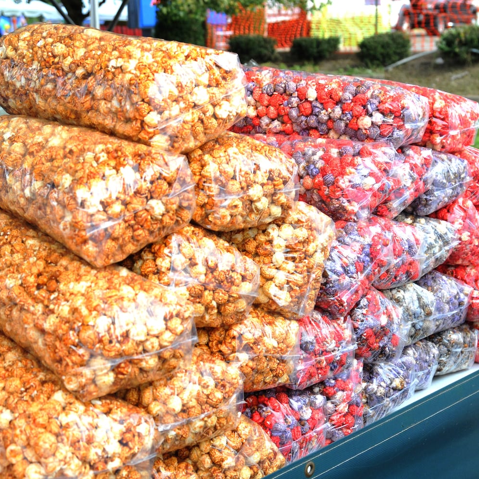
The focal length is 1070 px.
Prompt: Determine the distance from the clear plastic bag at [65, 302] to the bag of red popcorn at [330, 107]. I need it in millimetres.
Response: 700

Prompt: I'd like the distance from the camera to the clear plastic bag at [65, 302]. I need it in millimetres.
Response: 1545

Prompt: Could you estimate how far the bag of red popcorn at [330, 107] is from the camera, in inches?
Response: 78.8

